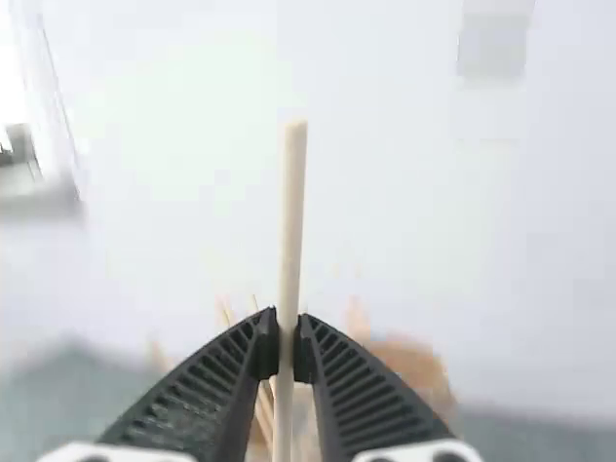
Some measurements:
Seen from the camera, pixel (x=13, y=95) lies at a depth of 64 cm.
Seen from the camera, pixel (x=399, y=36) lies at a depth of 41 cm.
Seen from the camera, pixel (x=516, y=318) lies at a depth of 45 cm.
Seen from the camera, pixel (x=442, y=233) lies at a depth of 45 cm.
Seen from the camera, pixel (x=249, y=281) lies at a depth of 57 cm.
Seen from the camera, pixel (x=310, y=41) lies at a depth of 44 cm.
